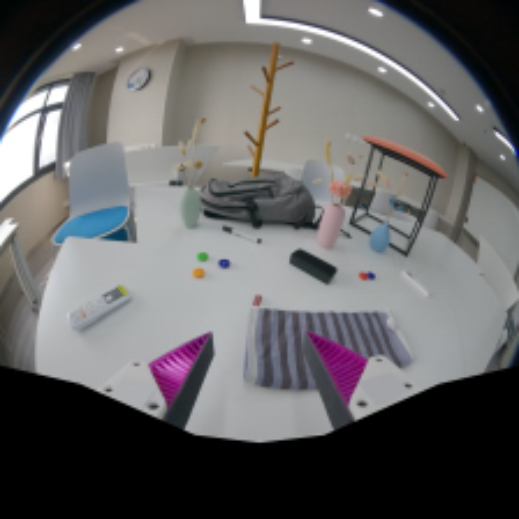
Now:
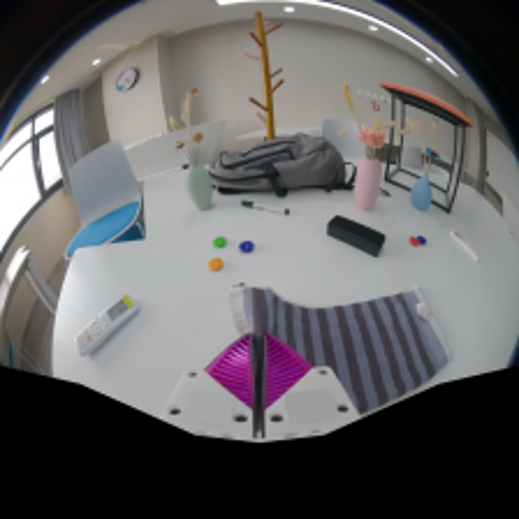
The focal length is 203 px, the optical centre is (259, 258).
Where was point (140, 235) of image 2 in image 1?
[127, 238]
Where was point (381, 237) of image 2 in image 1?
[333, 269]
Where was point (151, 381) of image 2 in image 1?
[139, 354]
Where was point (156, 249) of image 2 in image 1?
[147, 252]
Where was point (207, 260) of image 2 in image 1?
[191, 269]
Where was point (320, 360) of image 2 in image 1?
[275, 348]
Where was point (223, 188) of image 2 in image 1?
[208, 212]
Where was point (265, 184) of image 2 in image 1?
[244, 214]
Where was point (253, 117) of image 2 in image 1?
[244, 148]
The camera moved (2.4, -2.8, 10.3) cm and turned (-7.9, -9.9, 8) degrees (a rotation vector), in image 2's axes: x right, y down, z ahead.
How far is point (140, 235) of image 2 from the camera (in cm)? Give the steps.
Same point in image 1: (127, 238)
Lens distortion: too large to triangulate
Depth ≈ 72.7 cm
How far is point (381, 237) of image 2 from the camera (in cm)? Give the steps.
Same point in image 1: (333, 269)
Lens distortion: too large to triangulate
Depth ≈ 37.1 cm
